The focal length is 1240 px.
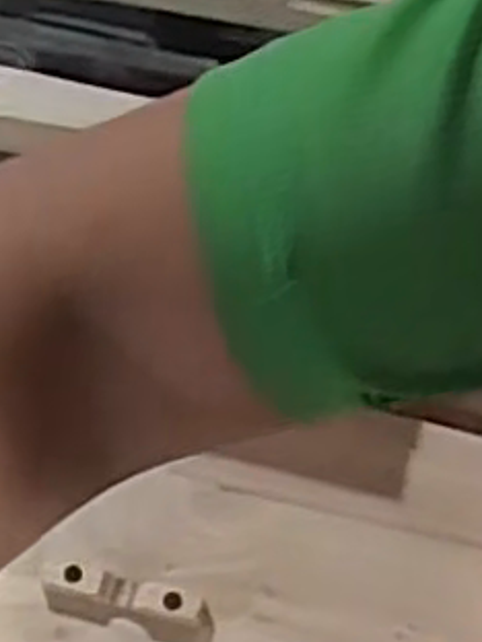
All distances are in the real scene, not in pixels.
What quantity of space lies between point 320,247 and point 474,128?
40 mm

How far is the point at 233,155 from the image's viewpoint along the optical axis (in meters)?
0.255

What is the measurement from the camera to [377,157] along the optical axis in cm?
25.4

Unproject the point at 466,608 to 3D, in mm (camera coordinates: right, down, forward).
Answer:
(113, 143, 639)

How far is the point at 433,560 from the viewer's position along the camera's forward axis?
646 millimetres

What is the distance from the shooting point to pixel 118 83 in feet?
2.246

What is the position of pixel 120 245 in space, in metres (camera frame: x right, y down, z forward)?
(-0.025, -0.016, 0.261)

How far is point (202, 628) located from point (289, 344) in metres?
0.402

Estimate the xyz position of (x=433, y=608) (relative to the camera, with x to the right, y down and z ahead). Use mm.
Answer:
(96, 143, 640)

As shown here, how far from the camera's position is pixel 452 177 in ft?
0.831

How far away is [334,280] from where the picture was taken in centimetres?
25.5

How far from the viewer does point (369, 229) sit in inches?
10.01

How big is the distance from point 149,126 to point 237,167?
0.030m

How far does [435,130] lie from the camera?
253 millimetres

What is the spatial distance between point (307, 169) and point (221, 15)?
435mm

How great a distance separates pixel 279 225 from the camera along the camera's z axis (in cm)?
25.3
